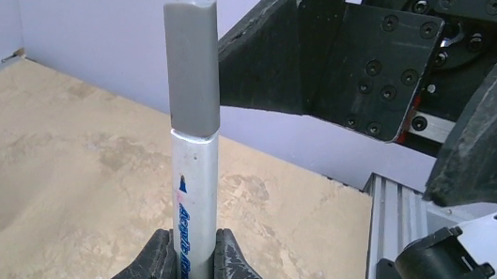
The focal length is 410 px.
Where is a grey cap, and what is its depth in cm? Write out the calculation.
Pixel: (193, 69)
Edge pixels: (189, 0), (194, 136)
Size in the image = sqrt((194 - 189)**2 + (136 - 0)**2) = 136 px
Physical size ~ 3.1 cm
Depth = focal length * physical size / size in the image = 410 * 3.1 / 136 = 9.3 cm
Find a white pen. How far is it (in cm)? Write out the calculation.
Pixel: (195, 186)
Edge pixels: (172, 190), (217, 188)
Size in the image = sqrt((217 - 172)**2 + (190 - 188)**2) = 45 px
Physical size ~ 1.2 cm
Depth = focal length * physical size / size in the image = 410 * 1.2 / 45 = 10.9 cm
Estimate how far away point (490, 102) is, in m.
0.08
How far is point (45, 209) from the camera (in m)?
0.52
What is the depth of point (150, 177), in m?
0.61
